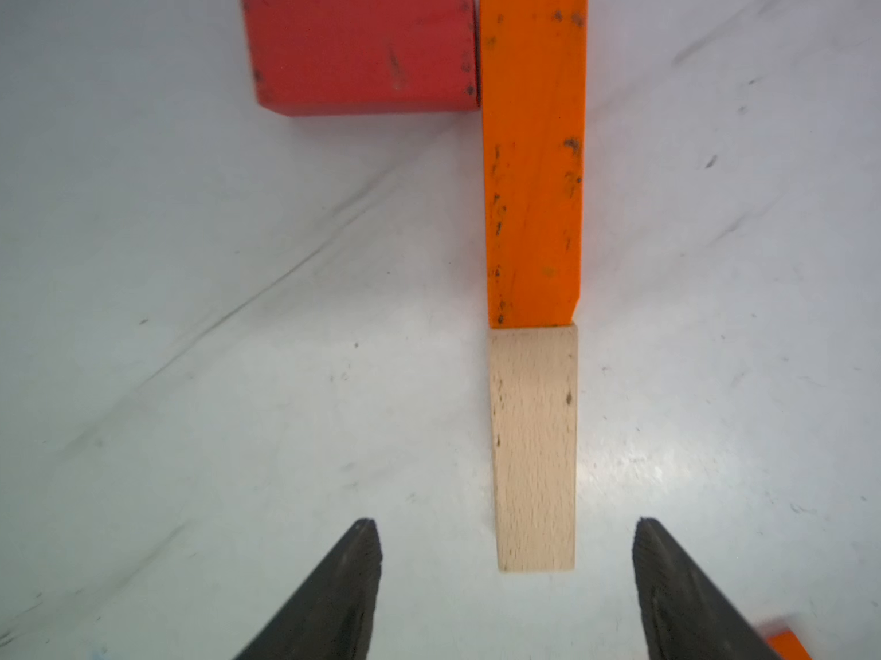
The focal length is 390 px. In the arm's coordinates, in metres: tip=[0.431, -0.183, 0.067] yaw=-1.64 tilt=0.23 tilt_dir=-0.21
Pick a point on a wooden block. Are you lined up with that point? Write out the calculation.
Wooden block: pixel (533, 355)
Where the gripper would land: (493, 455)
Offset right in the image ≈ 0.013 m
Offset up in the image ≈ 0.033 m
Image right, in the arm's axes = (cos(yaw), sin(yaw)) = (cos(-1.64), sin(-1.64)) = (-0.069, -0.998)
Image up, in the arm's axes = (-sin(yaw), cos(yaw)) = (0.998, -0.069)
Move = offset right × image right + offset up × image up = 0.013 × (-0.069, -0.998) + 0.033 × (0.998, -0.069) = (0.032, -0.015) m
Target = tip + move = (0.431, -0.183) + (0.032, -0.015) = (0.463, -0.198) m
Distance to move = √(0.032² + (-0.015)²) = 0.035 m
Lined up (within 0.02 m)? 0.035 ≥ 0.02, so no
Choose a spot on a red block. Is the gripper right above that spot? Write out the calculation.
Red block: pixel (361, 42)
Where the gripper would land: (493, 455)
Offset right in the image ≈ -0.032 m
Offset up in the image ≈ 0.112 m
Image right, in the arm's axes = (cos(yaw), sin(yaw)) = (cos(-1.64), sin(-1.64)) = (-0.069, -0.998)
Image up, in the arm's axes = (-sin(yaw), cos(yaw)) = (0.998, -0.069)
Move = offset right × image right + offset up × image up = -0.032 × (-0.069, -0.998) + 0.112 × (0.998, -0.069) = (0.114, 0.024) m
Target = tip + move = (0.431, -0.183) + (0.114, 0.024) = (0.545, -0.159) m
Distance to move = √(0.114² + 0.024²) = 0.116 m
Lined up (within 0.02 m)? 0.116 ≥ 0.02, so no
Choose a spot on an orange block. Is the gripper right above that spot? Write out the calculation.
Orange block: pixel (533, 7)
Where the gripper would land: (493, 455)
Offset right in the image ≈ 0.011 m
Offset up in the image ≈ 0.118 m
Image right, in the arm's axes = (cos(yaw), sin(yaw)) = (cos(-1.64), sin(-1.64)) = (-0.069, -0.998)
Image up, in the arm's axes = (-sin(yaw), cos(yaw)) = (0.998, -0.069)
Move = offset right × image right + offset up × image up = 0.011 × (-0.069, -0.998) + 0.118 × (0.998, -0.069) = (0.117, -0.019) m
Target = tip + move = (0.431, -0.183) + (0.117, -0.019) = (0.548, -0.202) m
Distance to move = √(0.117² + (-0.019)²) = 0.119 m
Lined up (within 0.02 m)? 0.119 ≥ 0.02, so no
